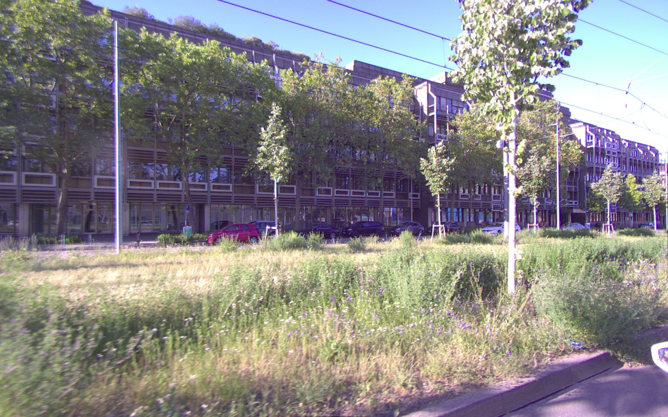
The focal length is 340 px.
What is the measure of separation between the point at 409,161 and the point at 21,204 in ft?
118

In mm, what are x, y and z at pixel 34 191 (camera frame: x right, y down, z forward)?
(-26326, -1617, 29816)

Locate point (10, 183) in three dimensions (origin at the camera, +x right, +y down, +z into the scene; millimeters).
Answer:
(-26942, -2216, 28318)

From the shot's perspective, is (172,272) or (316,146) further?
(316,146)

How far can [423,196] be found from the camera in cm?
4974

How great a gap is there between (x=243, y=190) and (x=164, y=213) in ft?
28.9

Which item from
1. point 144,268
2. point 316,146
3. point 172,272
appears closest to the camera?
point 172,272

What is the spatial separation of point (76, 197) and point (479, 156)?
133 feet

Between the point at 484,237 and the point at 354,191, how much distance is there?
1153 inches

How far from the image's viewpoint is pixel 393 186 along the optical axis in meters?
48.4

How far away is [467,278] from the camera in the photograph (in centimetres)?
554

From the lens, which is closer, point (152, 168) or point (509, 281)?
point (509, 281)

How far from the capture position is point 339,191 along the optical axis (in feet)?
148

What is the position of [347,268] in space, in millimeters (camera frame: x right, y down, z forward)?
(179, 896, 5547)

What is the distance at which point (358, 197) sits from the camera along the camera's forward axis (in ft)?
149

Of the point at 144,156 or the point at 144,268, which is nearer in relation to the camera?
the point at 144,268

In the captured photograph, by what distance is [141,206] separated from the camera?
39794 mm

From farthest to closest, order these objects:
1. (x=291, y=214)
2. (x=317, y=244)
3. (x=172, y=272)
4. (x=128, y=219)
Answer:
(x=291, y=214) > (x=128, y=219) > (x=317, y=244) > (x=172, y=272)

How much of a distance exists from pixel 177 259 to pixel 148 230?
3030 cm

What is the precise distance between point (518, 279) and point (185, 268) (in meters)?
7.90

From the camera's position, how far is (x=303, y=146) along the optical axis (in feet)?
103

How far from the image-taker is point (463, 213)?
5344cm

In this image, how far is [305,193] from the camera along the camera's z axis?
42734 millimetres
